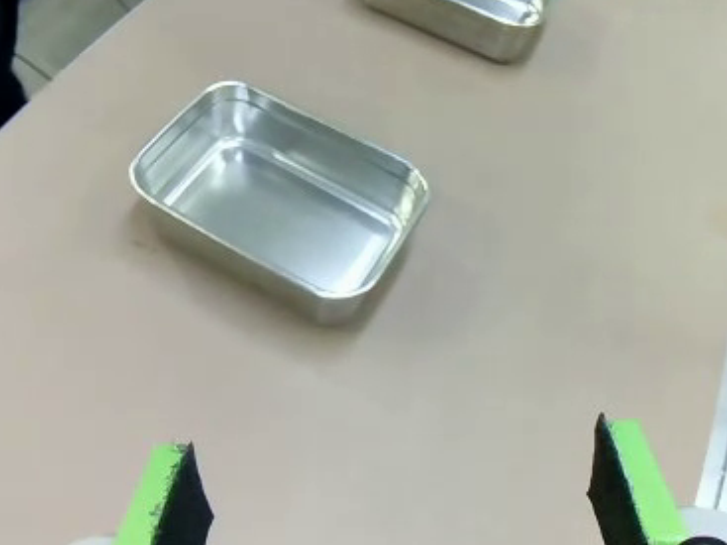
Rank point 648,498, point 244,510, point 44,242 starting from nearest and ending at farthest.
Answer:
point 648,498 < point 244,510 < point 44,242

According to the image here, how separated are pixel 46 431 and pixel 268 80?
1.137ft

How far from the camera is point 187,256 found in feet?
1.64

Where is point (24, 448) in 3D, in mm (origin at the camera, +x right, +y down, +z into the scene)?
(-212, 112, 407)

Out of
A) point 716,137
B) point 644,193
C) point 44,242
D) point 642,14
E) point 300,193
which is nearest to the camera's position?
point 44,242

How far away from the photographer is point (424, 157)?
1.910 feet

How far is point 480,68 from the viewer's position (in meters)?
0.65

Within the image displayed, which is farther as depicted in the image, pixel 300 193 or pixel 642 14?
pixel 642 14

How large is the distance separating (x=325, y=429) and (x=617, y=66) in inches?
19.23

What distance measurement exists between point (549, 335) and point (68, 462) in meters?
0.34

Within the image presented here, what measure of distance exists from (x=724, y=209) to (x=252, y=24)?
1.555ft

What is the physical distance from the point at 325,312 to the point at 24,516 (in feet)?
0.76

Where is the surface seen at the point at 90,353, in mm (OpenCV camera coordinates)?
(-180, 55, 449)

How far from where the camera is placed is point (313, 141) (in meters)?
0.53

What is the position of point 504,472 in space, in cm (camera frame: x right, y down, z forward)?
(9.0, 13.0, 44.7)

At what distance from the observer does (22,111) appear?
0.55m

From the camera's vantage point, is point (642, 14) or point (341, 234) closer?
point (341, 234)

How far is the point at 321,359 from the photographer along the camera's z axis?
1.551 ft

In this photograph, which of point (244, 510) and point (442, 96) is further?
point (442, 96)

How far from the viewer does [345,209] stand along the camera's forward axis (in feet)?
1.78

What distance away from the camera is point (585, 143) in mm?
622

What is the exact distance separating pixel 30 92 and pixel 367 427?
1.60 meters

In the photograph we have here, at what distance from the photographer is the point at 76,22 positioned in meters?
1.84
